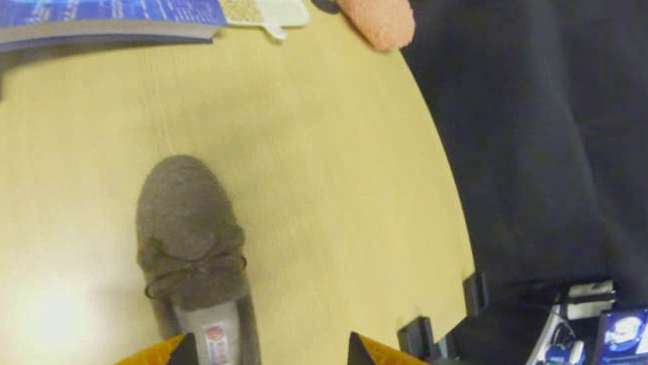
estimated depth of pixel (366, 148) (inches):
17.2
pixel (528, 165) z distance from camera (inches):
33.5
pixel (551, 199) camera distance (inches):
32.7
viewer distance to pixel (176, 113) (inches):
11.9
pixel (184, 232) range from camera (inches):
8.4
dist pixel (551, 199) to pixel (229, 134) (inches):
37.4
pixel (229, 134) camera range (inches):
12.9
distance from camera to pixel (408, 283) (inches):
16.4
